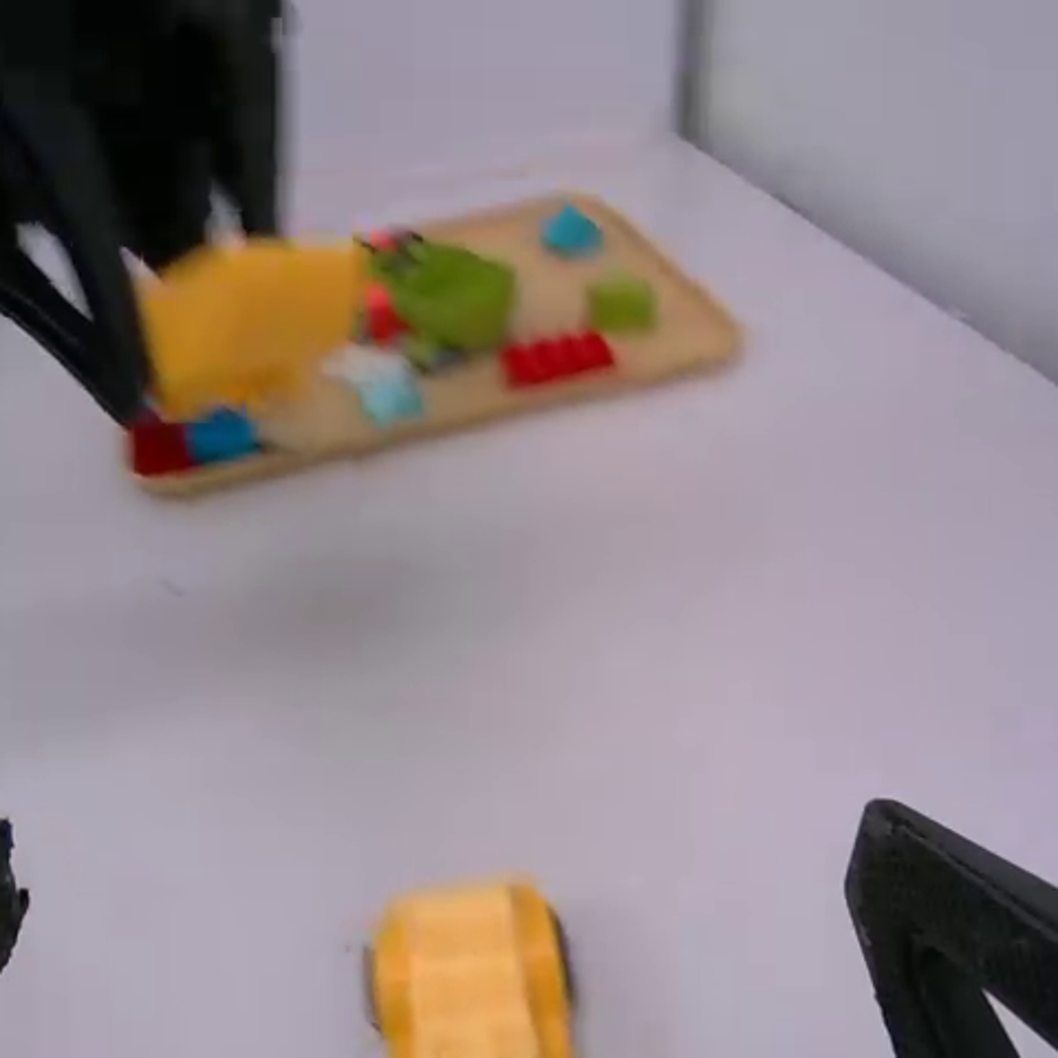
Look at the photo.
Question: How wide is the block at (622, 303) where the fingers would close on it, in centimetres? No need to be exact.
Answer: roughly 4 centimetres

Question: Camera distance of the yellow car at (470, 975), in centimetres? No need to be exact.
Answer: roughly 24 centimetres

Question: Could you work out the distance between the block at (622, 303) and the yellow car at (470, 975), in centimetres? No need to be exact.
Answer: roughly 41 centimetres

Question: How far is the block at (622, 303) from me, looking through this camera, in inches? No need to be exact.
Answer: roughly 21 inches

